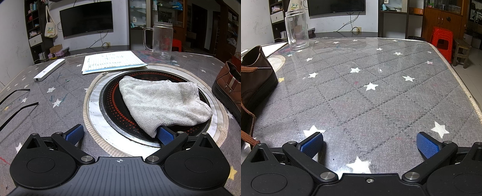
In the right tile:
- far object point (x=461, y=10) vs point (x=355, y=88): Point (x=461, y=10)
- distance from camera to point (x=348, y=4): 74 inches
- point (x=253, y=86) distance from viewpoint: 7 inches
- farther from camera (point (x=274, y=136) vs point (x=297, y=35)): Point (x=297, y=35)
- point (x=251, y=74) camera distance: 7 inches
